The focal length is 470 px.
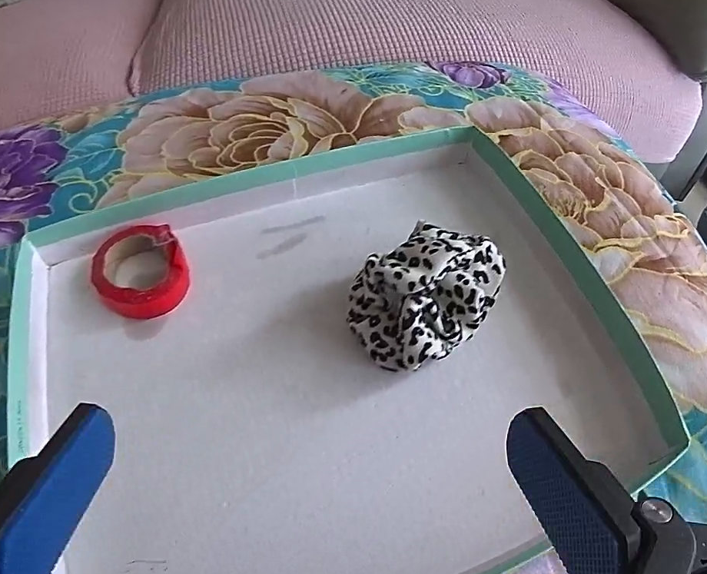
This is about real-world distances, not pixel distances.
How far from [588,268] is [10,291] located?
1.109ft

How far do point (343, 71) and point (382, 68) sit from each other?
0.118 feet

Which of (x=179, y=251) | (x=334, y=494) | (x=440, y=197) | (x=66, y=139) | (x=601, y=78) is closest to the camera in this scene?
(x=334, y=494)

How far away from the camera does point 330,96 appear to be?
359 mm

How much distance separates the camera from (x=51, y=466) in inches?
2.94

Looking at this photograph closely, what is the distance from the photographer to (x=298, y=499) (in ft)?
0.615

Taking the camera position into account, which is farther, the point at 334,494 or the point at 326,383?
the point at 326,383

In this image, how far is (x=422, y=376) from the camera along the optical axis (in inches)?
8.73

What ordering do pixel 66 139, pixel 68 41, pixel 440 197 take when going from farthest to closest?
pixel 68 41 > pixel 66 139 > pixel 440 197

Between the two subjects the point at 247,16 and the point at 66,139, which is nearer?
the point at 66,139

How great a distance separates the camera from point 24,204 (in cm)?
27.8

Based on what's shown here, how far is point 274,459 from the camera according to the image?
0.197 meters

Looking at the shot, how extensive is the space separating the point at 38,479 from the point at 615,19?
79.9 cm

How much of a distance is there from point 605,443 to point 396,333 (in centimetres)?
12.1

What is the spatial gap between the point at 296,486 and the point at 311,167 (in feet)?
0.580

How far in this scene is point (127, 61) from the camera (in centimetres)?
46.5

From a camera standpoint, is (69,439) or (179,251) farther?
(179,251)

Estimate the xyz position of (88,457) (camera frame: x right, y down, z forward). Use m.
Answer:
(-0.058, 0.039, 0.089)

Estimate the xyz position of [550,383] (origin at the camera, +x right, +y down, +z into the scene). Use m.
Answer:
(0.100, 0.048, 0.221)

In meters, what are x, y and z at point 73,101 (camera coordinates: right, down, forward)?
(-0.284, -0.191, 0.395)

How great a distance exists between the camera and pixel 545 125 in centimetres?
34.3

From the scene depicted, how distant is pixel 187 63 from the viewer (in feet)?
1.405

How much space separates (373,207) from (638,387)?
0.600 feet
